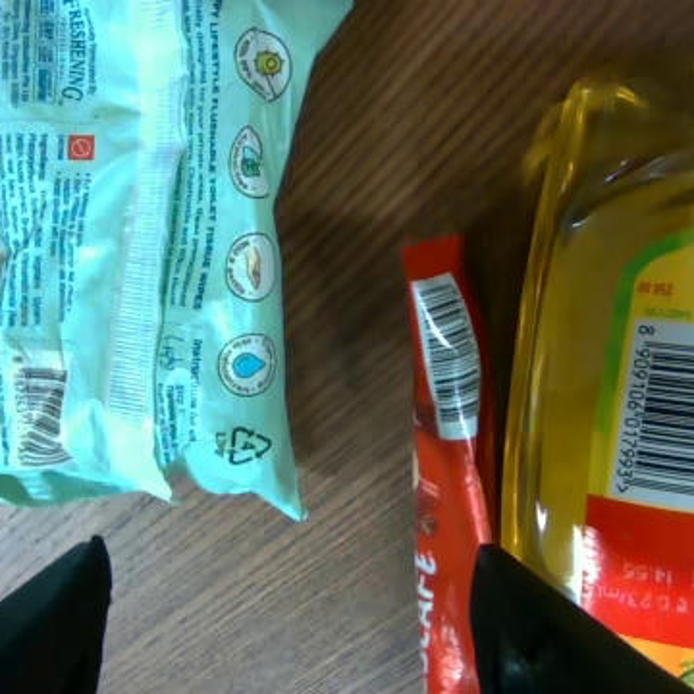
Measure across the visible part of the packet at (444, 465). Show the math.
Real size ≈ 1.6 cm
Endpoints: (415, 467), (491, 464)
Size in the image = √((491 - 415)² + (467 - 464)²) = 76 px
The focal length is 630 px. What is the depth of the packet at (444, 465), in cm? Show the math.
Depth = focal length × real size / size in the image = 630 × 1.6 / 76 = 13.3 cm
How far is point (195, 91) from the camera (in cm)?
11.8
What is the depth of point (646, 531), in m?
0.105
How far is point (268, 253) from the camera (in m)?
0.121
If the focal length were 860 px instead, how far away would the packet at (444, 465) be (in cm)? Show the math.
Depth = focal length × real size / size in the image = 860 × 1.6 / 76 = 18.1 cm
